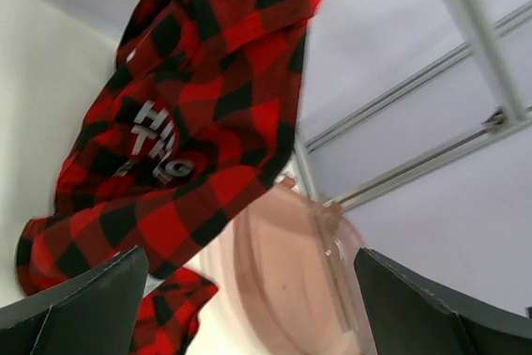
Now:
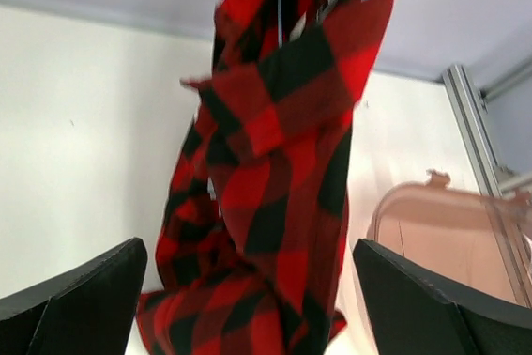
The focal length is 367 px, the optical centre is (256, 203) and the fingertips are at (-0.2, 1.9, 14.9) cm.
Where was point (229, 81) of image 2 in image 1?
out of view
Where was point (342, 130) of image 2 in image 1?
[302, 29]
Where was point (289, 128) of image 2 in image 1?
[268, 26]
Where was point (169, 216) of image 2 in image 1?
[85, 141]
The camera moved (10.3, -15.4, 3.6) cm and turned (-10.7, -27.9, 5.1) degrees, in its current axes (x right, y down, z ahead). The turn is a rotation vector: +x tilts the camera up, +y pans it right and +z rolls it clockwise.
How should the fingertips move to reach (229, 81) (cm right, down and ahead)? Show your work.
Match in image 1: out of view, so can't triangulate
Depth by eye ≈ 20.3 cm
Right of the camera = (x − centre x) × depth / focal length = (229 − 256) × 20.3 / 367 = -1.5 cm
Down from the camera = (y − centre y) × depth / focal length = (81 − 203) × 20.3 / 367 = -6.7 cm
From the fingertips = (right, down, depth) − fingertips = (-1.5, -6.7, 20.3) − (-0.2, 1.9, 14.9) = (-1.3, -8.6, 5.4) cm
Between the fingers? no
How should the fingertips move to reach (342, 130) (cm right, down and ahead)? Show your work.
Match in image 1: (302, 29)
Lens distortion: small
Corrected for the turn = (302, 29) rotated by (10.7, 27.9, -5.1) degrees = (509, -132)
Shift in y = -132 − 130 = -262 px
Pixels from centre = -132 − 203 = -335 px
Depth = (focal length × move down − pixels from centre × move ahead) / shift = (367 × (-15.4) − (-335) × 3.6) / (-262) = (-5651.8 − (-1206)) / (-262) = -4445.8 / (-262) = 17.0 cm
Right of the camera = (x − centre x) × depth / focal length = (342 − 256) × 17.0 / 367 = 4.0 cm
Down from the camera = (y − centre y) × depth / focal length = (130 − 203) × 17.0 / 367 = -3.4 cm
From the fingertips = (right, down, depth) − fingertips = (4.0, -3.4, 17.0) − (-0.2, 1.9, 14.9) = (4.2, -5.3, 2.1) cm
Between the fingers? no
